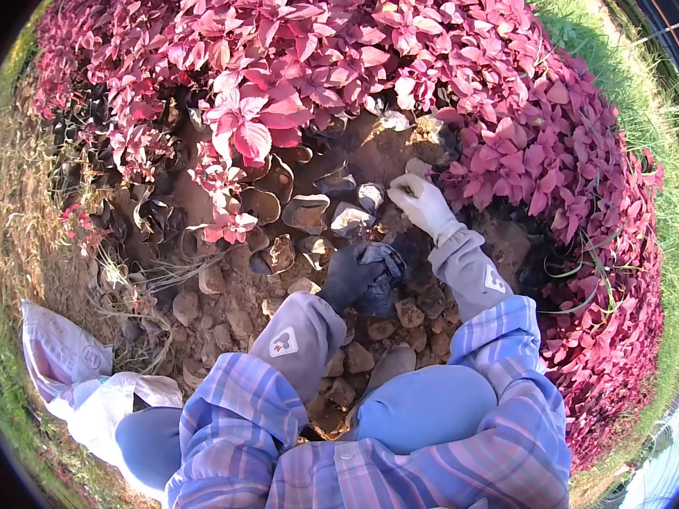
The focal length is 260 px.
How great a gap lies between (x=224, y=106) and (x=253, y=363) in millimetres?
314

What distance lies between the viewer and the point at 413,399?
21.1cm

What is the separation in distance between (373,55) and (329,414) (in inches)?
28.05

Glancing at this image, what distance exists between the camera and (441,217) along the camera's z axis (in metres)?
0.367

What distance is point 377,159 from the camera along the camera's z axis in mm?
536

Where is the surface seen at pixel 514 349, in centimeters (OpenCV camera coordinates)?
(23.8, 13.3, 28.2)

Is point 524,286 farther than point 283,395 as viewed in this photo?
Yes

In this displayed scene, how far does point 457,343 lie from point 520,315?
10.4 cm

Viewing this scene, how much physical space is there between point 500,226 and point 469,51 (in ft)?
1.505

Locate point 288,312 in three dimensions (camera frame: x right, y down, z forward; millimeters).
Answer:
(-76, 85, 375)

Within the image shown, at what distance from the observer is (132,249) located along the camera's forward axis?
1.537 feet

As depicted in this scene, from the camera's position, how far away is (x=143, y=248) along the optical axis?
0.489 meters

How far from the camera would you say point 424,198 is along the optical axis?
1.240 ft

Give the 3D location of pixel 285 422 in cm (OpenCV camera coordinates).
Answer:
(-6.8, 20.2, 26.2)

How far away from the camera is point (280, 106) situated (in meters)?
0.283

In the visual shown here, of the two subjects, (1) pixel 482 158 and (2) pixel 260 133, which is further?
(1) pixel 482 158

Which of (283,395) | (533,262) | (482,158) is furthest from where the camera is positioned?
(533,262)

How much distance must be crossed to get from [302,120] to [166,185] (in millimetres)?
359

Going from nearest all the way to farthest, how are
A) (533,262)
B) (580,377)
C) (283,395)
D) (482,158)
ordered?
(283,395) → (482,158) → (580,377) → (533,262)

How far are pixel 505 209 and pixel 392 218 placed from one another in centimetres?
29.0

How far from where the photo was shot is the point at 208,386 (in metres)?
0.226

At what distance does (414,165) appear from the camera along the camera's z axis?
52.3 centimetres
